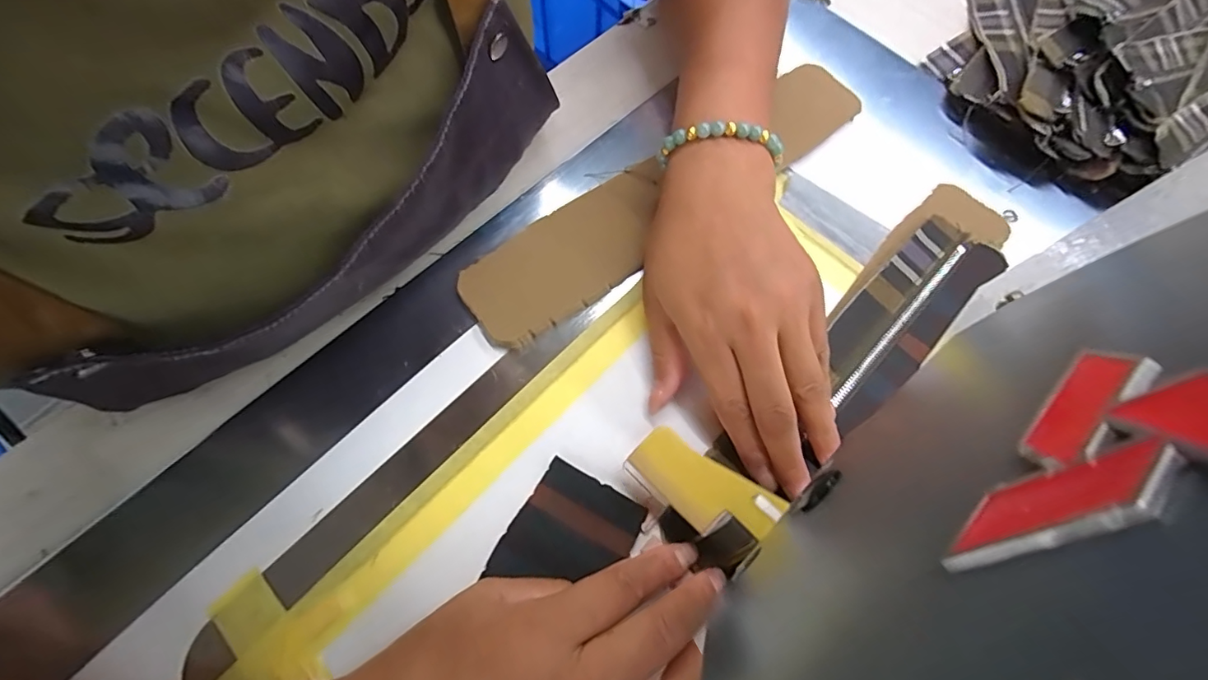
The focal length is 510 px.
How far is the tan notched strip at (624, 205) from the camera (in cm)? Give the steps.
Opposite edges: (478, 320), (837, 79)
True size ≈ 26.1 cm
Size in pixels = sqrt((837 - 478)^2 + (320 - 79)^2) = 432 px
Depth = focal length * true size / size in pixels = 510 * 26.1 / 432 = 30.8 cm
